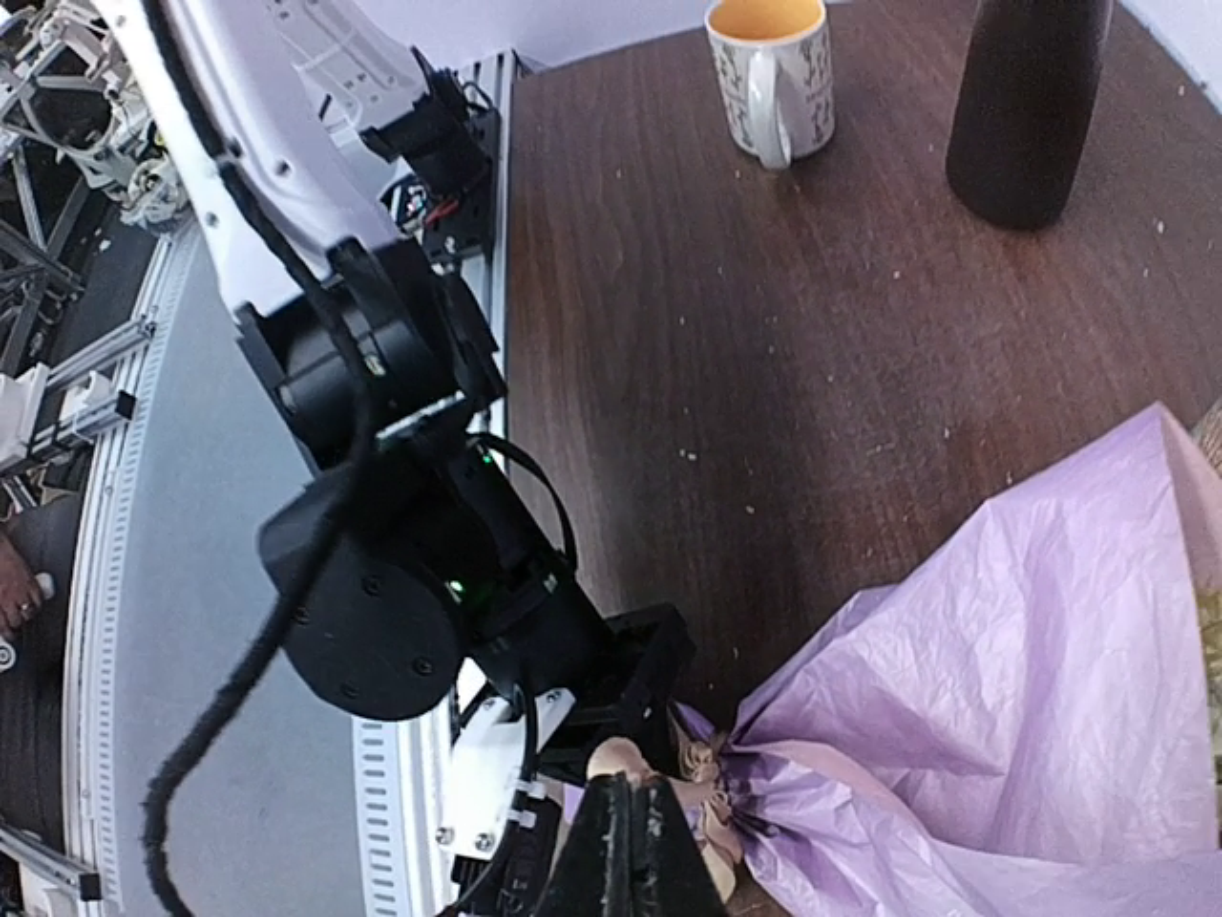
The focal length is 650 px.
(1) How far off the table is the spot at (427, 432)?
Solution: About 208 mm.
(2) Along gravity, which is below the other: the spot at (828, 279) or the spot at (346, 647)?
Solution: The spot at (828, 279).
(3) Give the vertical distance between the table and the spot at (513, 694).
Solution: About 133 mm.
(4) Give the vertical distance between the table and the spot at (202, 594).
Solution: About 0 mm.
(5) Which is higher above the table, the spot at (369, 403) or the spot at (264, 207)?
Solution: The spot at (264, 207).
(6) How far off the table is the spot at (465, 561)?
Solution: About 199 mm.
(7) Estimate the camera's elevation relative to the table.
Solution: About 374 mm.
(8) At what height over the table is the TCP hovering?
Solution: About 271 mm.
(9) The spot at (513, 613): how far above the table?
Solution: About 152 mm.
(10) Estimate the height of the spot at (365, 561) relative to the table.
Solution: About 240 mm.
